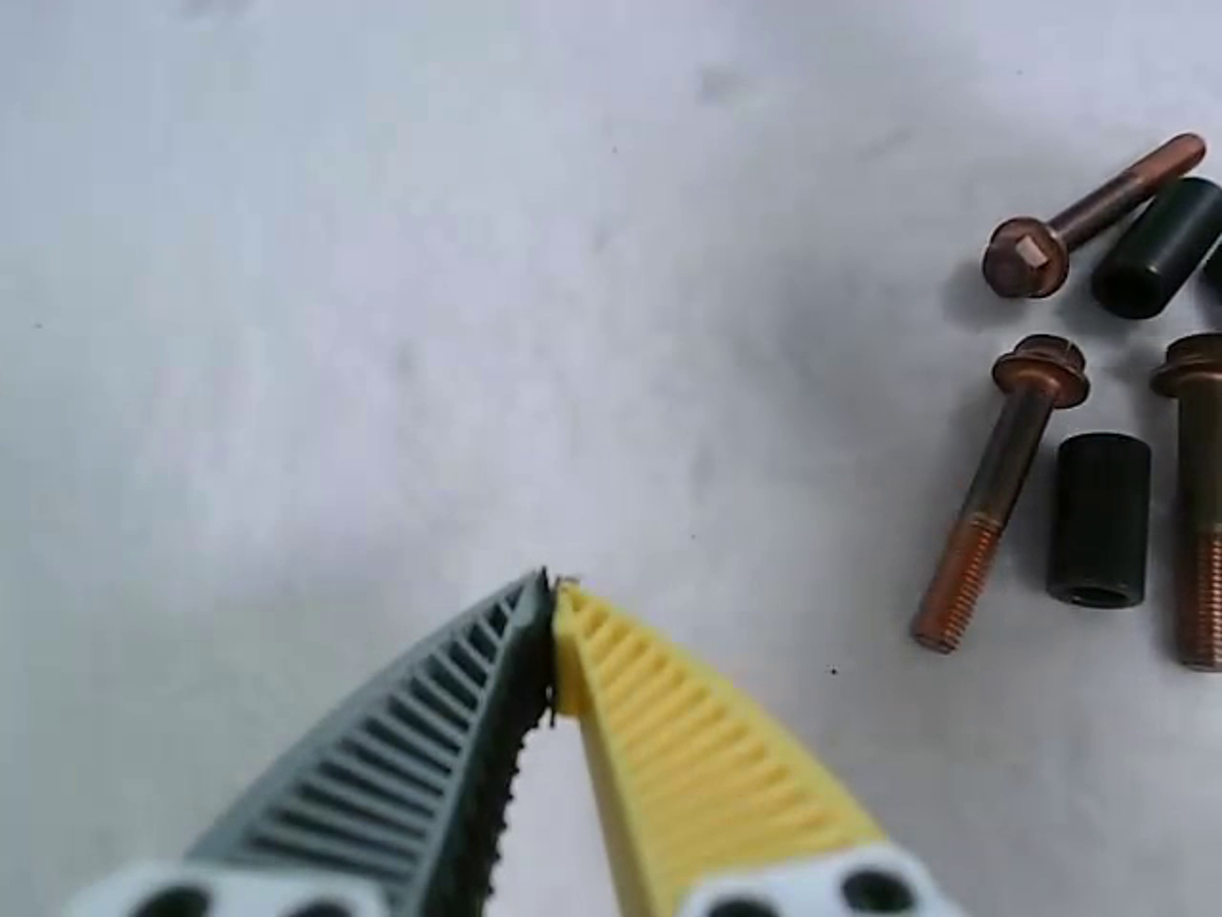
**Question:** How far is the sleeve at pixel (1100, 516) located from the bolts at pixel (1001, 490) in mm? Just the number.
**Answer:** 19

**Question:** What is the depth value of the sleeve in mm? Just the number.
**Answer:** 179

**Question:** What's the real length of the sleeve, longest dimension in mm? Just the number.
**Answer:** 37

